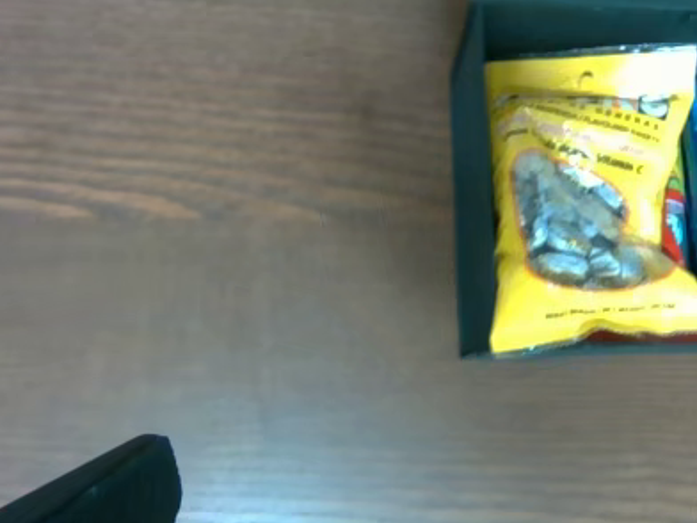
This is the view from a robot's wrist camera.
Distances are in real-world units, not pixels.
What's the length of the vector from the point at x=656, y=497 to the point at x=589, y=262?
163 millimeters
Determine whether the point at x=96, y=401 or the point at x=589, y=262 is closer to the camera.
The point at x=589, y=262
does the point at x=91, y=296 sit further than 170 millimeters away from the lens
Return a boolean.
True
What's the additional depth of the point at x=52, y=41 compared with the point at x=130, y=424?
50 millimeters
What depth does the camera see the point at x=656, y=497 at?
308 millimeters
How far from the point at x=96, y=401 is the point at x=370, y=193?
190 millimeters
